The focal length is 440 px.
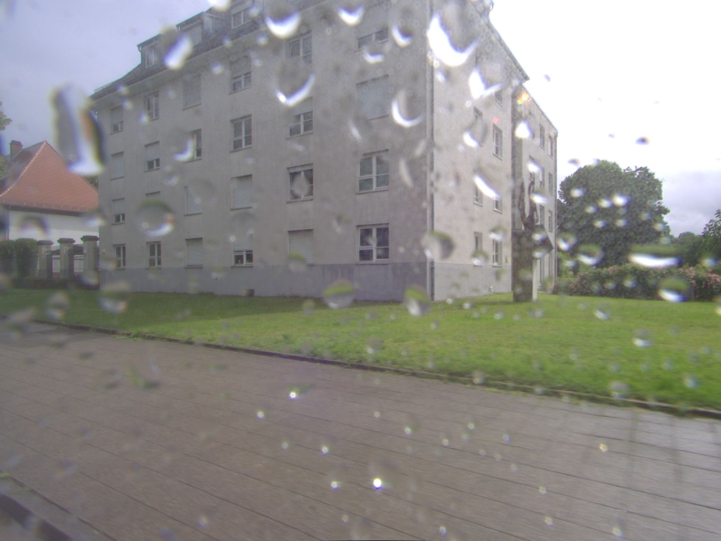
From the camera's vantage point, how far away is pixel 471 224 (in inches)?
765

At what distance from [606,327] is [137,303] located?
16.1 metres

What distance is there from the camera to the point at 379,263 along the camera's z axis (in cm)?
1711

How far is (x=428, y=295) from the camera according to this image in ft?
52.3

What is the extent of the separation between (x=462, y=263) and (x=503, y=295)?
2.85m

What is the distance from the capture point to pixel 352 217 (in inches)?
700

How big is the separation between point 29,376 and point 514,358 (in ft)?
22.8

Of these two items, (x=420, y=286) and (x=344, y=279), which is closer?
(x=420, y=286)

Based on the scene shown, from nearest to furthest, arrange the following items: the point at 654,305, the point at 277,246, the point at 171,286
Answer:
the point at 654,305 < the point at 277,246 < the point at 171,286

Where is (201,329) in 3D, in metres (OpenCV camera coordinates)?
(-3.48, 1.24, 9.79)

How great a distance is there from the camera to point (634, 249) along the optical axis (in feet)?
202

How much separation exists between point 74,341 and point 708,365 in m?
11.2

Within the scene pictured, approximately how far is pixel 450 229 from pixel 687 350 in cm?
1133

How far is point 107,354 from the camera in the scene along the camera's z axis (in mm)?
8098

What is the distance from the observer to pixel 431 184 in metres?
16.2

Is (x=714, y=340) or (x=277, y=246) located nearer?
(x=714, y=340)

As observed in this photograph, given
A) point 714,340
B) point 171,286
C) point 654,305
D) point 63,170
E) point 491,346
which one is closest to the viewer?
point 491,346

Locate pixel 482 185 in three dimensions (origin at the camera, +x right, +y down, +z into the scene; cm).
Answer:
(577, -383, 2072)

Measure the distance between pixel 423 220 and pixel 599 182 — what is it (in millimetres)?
60909

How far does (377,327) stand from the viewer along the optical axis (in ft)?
32.3

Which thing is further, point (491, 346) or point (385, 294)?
point (385, 294)

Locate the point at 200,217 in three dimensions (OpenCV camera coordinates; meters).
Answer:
(-8.33, -2.68, 23.41)

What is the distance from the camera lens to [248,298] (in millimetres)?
18535
